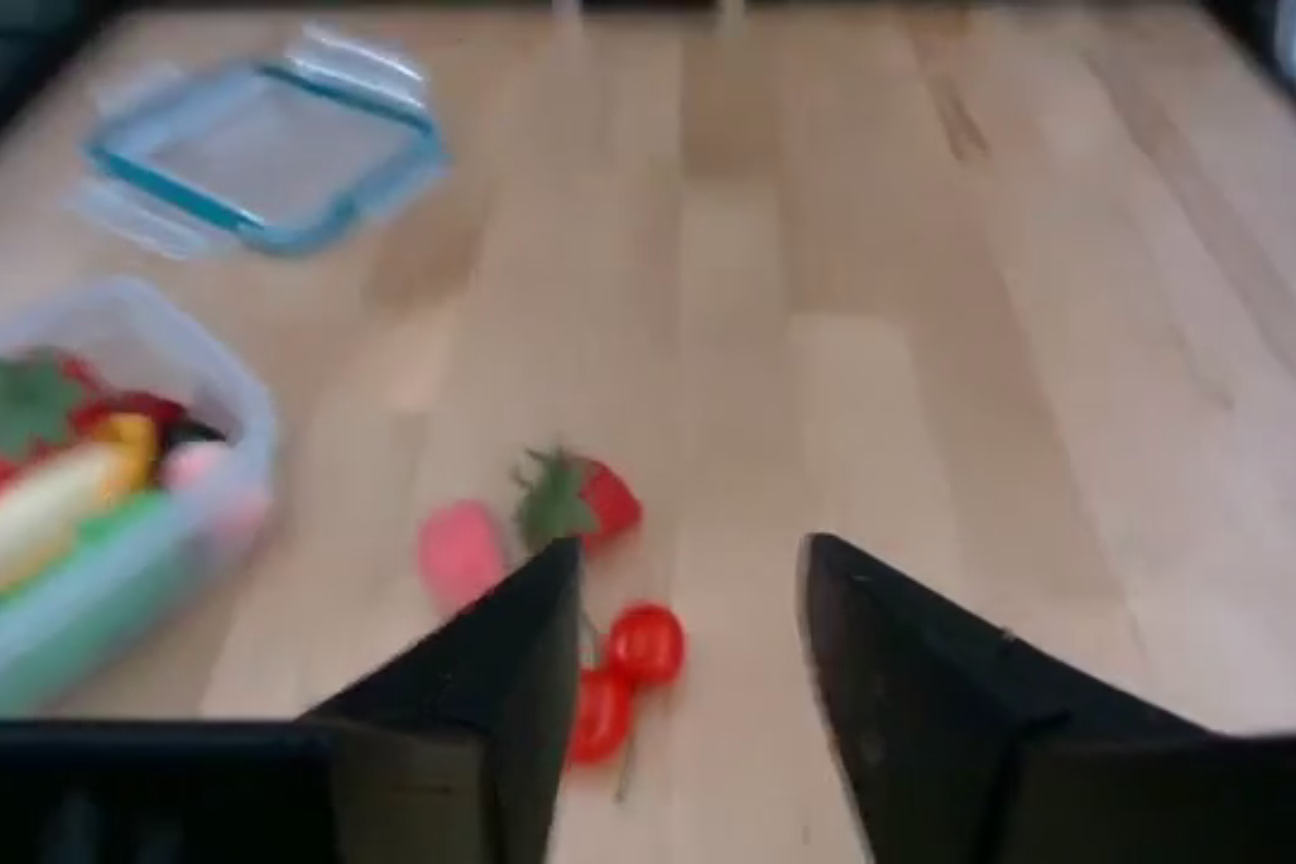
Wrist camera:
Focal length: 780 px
For a loop over y counting up from 0 in top-left-origin pixel coordinates, which is reached first, the strawberry @ column 579, row 502 or the small round red toy fruit @ column 644, row 646? Answer: The strawberry
With y measured downward from the top of the image, whose center has the higher y number, the strawberry @ column 579, row 502 or the small round red toy fruit @ column 644, row 646? Answer: The small round red toy fruit
